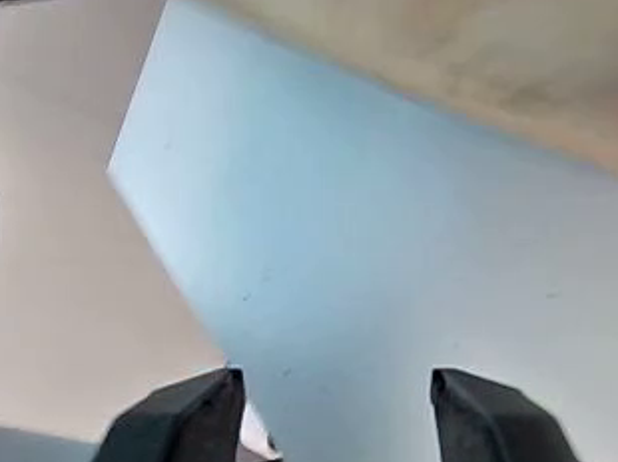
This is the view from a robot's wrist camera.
Which sits in front relative to the camera, the spot at (389, 333) or the spot at (543, 453)?
a) the spot at (543, 453)
b) the spot at (389, 333)
Answer: a)
which one is more distant the spot at (234, 315) or the spot at (451, 393)
a) the spot at (451, 393)
b) the spot at (234, 315)
Answer: b)
How far into the scene is the spot at (164, 457), counting from the camera?
a) 6.6 cm
b) 4.3 cm
Answer: a)
What is the distance between the camera and the spot at (489, 435)?
a) 6.8 cm
b) 60.5 cm
c) 29.1 cm
d) 14.0 cm
Answer: a)
